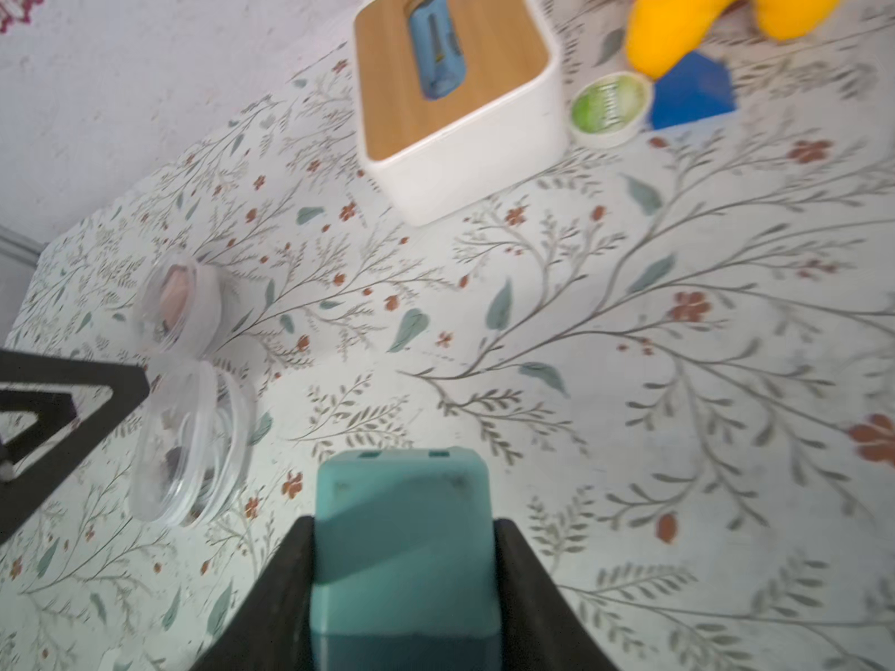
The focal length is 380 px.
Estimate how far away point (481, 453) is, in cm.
20.1
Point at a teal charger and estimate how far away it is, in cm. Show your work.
Pixel: (404, 602)
Edge pixels: (314, 559), (495, 559)
Size in the image = 495 - 314 = 181 px
Physical size: about 4.0 cm
Depth = focal length * physical size / size in the image = 380 * 4.0 / 181 = 8.4 cm
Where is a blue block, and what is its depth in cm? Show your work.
Pixel: (695, 94)
Edge pixels: (680, 60), (695, 120)
Size in the image = sqrt((695 - 680)^2 + (120 - 60)^2) = 62 px
Physical size: about 3.3 cm
Depth = focal length * physical size / size in the image = 380 * 3.3 / 62 = 20.2 cm
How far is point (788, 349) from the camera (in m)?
0.16
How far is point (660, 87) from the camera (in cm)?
21.9
